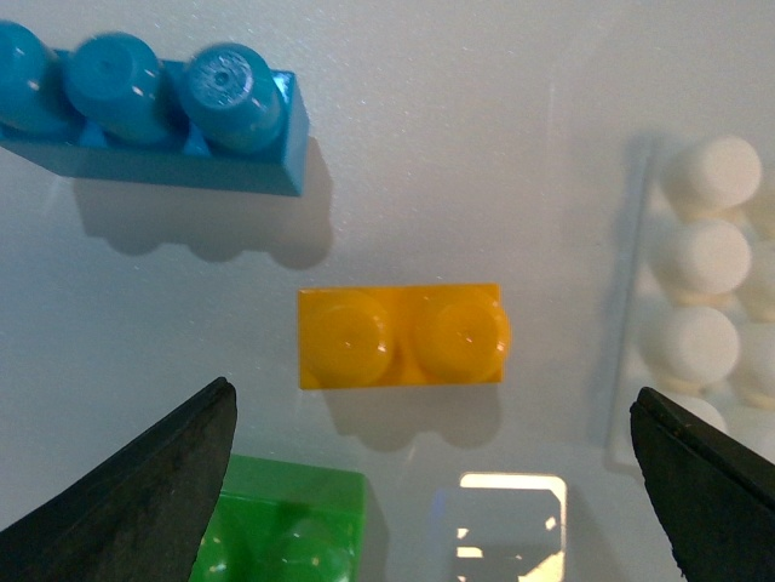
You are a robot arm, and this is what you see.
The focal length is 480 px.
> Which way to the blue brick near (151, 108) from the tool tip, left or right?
The answer is left.
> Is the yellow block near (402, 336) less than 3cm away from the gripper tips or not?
no
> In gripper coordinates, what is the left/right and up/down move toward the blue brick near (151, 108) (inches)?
Go 3.0in left and 1.9in up.
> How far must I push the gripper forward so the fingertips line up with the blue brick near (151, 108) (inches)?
I'd say 2.7in.
